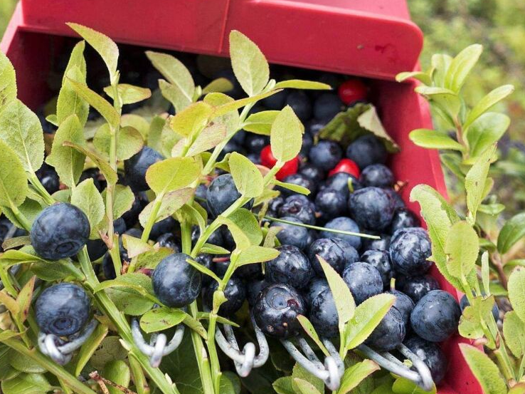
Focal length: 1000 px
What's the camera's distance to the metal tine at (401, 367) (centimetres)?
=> 16.1
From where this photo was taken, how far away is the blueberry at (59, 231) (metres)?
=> 0.154
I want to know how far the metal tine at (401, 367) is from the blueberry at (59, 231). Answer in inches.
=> 2.3
